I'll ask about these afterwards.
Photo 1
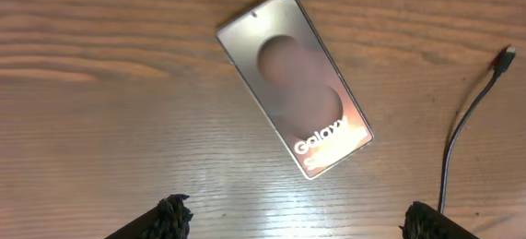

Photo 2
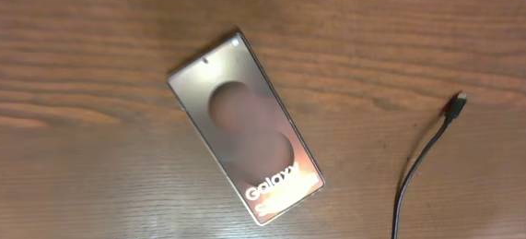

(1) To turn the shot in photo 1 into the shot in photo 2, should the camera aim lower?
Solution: No.
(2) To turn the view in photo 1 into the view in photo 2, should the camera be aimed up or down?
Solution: Up.
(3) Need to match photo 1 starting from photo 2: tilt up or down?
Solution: Down.
